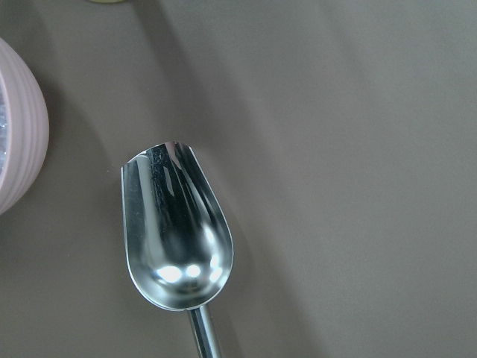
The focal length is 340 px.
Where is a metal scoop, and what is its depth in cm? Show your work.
Pixel: (175, 231)
Edges: (127, 257), (233, 245)
Size in pixels = √((233 - 127)² + (257 - 245)²) = 107 px
Physical size ≈ 9.6 cm
Distance = focal length × physical size / size in pixels = 340 × 9.6 / 107 = 30.5 cm
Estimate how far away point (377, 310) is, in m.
0.314
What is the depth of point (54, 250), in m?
0.356
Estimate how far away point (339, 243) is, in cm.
31.2
